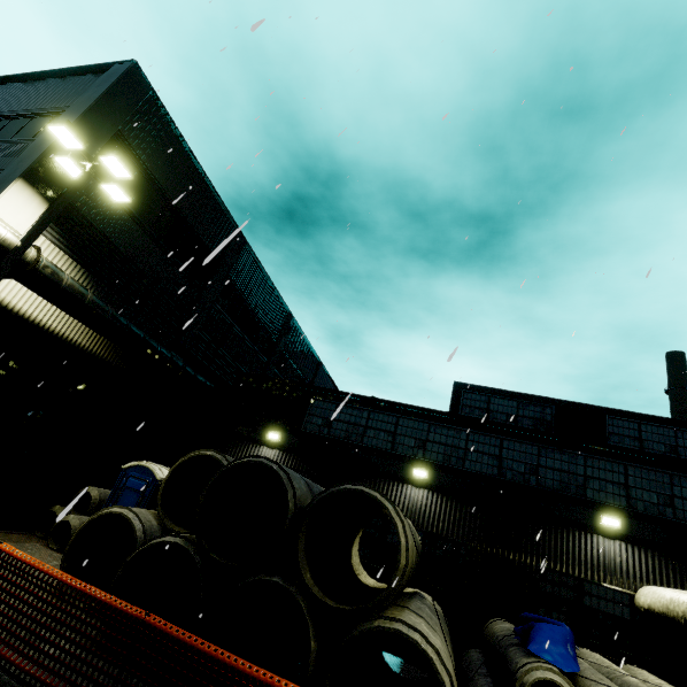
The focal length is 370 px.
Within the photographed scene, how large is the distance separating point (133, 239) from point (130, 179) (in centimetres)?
219

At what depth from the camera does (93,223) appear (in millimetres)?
12892

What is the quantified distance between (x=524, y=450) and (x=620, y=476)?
2.96 meters

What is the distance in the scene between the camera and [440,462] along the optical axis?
13.5m

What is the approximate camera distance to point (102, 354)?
1394 centimetres

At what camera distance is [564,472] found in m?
12.5

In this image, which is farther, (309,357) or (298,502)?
(309,357)

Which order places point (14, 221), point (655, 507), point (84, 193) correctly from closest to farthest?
point (14, 221) → point (655, 507) → point (84, 193)

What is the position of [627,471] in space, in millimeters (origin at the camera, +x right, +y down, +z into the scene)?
(9481, 4279, 12050)

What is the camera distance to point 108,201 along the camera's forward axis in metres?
13.3

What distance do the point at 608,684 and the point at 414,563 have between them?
3631mm

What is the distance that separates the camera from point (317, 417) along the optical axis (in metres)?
15.5

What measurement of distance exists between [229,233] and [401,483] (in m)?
14.9

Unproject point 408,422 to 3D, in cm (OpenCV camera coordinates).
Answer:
(260, 314, 1454)

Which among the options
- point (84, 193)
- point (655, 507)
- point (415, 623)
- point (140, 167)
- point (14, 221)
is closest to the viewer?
point (415, 623)

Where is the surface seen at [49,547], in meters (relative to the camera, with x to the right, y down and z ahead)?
(-8.64, 6.03, 11.11)

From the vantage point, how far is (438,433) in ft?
46.1

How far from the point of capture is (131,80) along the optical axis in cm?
1316

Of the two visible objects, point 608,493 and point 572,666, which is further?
point 608,493

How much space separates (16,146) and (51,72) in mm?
4908

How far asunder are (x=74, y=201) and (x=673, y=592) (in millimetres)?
20484

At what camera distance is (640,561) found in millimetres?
10777

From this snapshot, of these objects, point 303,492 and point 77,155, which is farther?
point 77,155
